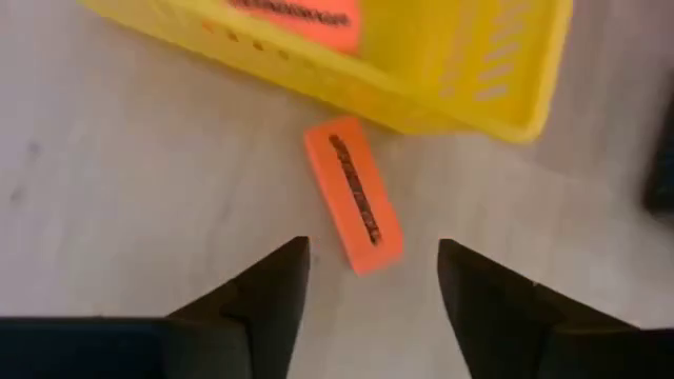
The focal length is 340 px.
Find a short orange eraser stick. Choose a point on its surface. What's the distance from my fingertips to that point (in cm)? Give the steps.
Where the fingertips would meet: pixel (371, 252), depth ≈ 11.0 cm
Short orange eraser stick: pixel (338, 151), depth ≈ 13.2 cm
Ahead = object depth - fingertip depth = 13.2 - 11.0 = 2.2 cm
Right of the fingertips ≈ -1.1 cm
Down from the fingertips ≈ -3.5 cm
Straight-line distance = sqrt(ahead^2 + right^2 + down^2) = sqrt(2.2^2 + (-1.1)^2 + (-3.5)^2) = 4.3 cm
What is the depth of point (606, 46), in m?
0.174
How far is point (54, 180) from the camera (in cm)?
11.5
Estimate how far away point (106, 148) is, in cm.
12.0
